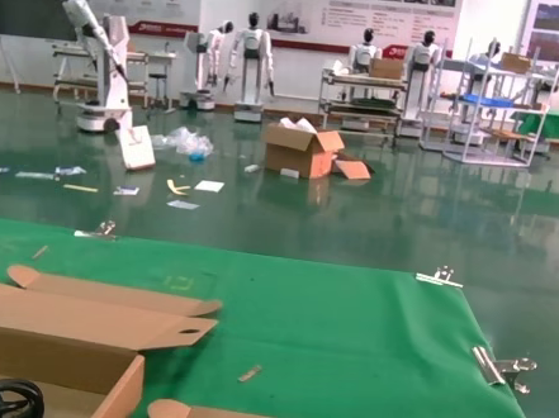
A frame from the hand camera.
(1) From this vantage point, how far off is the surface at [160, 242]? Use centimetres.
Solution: The surface at [160, 242] sits about 86.7 centimetres away.
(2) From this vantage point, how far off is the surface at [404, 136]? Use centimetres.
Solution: The surface at [404, 136] sits about 696.2 centimetres away.
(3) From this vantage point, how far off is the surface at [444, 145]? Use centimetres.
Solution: The surface at [444, 145] sits about 628.1 centimetres away.
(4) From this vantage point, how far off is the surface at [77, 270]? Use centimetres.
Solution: The surface at [77, 270] sits about 74.5 centimetres away.
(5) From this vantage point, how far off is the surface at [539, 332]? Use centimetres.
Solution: The surface at [539, 332] sits about 228.4 centimetres away.
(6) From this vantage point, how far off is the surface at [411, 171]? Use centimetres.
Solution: The surface at [411, 171] sits about 516.7 centimetres away.
